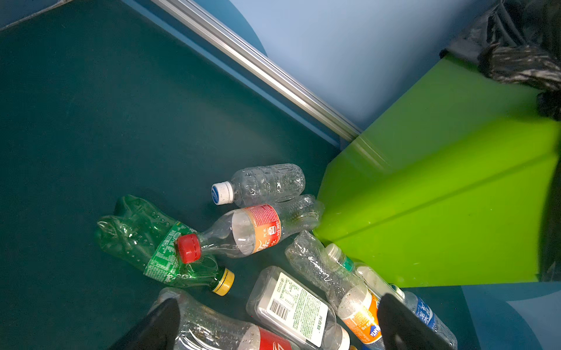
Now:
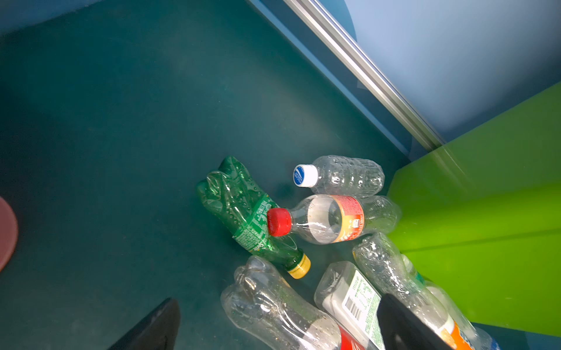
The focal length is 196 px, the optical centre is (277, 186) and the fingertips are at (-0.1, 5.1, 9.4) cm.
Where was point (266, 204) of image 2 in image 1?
[175, 233]
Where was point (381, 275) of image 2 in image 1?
[308, 270]
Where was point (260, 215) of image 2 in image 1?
[166, 247]
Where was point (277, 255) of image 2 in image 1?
[193, 279]
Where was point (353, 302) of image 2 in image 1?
[279, 304]
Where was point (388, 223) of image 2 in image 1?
[311, 219]
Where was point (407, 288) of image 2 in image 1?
[332, 276]
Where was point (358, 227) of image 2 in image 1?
[276, 233]
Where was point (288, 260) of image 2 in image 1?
[208, 280]
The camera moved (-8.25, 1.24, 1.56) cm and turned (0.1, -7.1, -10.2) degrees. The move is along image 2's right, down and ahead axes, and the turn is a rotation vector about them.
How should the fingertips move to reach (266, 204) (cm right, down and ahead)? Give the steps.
Match in image 1: (175, 233)
Lens distortion: small
With the camera's turn undone = (175, 233) rotated by (-0.1, 7.1, 10.2) degrees = (198, 215)
Shift in x = 198 - 266 = -68 px
Pixels from centre = 198 - 277 = -79 px
Depth = (focal length * move right - pixels from centre * move ahead) / shift = (196 * (-8.25) - (-79) * 1.56) / (-68) = (-1617 - (-123.24)) / (-68) = -1493.76 / (-68) = 22.0 cm
Right of the camera ≈ -1.2 cm
Down from the camera ≈ 1.8 cm
Offset = (right, down, depth) - fingertips = (-1.2, 1.8, 22.0) - (-0.1, 5.1, 9.4) = (-1.1, -3.3, 12.6) cm
Between the fingers? no
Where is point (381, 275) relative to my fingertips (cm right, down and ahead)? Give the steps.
Match in image 1: (308, 270)
Lens distortion: small
With the camera's turn undone = (308, 270) rotated by (-0.1, 7.1, 10.2) degrees = (317, 279)
Shift in x = 317 - 381 = -64 px
Pixels from centre = 317 - 277 = 40 px
Depth = (focal length * move right - pixels from centre * move ahead) / shift = (196 * (-8.25) - 40 * 1.56) / (-64) = (-1617 - 62.4) / (-64) = -1679.4 / (-64) = 26.2 cm
Right of the camera ≈ 13.9 cm
Down from the camera ≈ 11.0 cm
Offset = (right, down, depth) - fingertips = (13.9, 11.0, 26.2) - (-0.1, 5.1, 9.4) = (14.0, 5.9, 16.8) cm
Between the fingers? no
